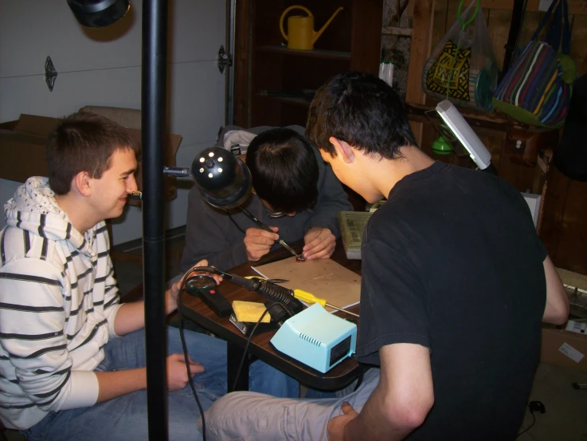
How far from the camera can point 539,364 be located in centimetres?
250

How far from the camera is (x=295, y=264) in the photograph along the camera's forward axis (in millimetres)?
1654

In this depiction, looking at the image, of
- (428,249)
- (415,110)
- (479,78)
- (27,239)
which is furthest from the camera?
(415,110)

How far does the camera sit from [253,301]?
4.73 feet

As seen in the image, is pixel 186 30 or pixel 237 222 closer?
pixel 237 222

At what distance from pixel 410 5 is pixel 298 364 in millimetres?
2398

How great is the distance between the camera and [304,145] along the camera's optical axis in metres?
1.71

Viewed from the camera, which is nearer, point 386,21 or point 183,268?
point 183,268

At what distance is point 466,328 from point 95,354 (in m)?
1.00

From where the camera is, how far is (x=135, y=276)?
323 cm

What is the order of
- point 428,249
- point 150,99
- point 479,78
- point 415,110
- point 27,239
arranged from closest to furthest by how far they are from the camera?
point 150,99
point 428,249
point 27,239
point 479,78
point 415,110

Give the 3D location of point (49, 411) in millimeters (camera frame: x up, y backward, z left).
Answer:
(-464, -1309, 594)

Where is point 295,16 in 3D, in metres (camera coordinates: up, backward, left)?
(1.28, -3.36, -0.01)

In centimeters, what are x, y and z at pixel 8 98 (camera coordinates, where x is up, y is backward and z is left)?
(63, -277, 147)

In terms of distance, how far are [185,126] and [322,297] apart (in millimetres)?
2412

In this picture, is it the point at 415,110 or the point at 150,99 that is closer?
the point at 150,99

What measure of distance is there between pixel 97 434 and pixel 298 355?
0.54 m

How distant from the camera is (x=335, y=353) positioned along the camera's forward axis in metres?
1.20

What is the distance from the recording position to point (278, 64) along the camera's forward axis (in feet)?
12.2

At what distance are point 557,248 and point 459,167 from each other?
207 centimetres

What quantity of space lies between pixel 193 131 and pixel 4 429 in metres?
2.57

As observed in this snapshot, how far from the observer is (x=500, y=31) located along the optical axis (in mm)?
2702

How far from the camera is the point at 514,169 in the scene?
2.84 m
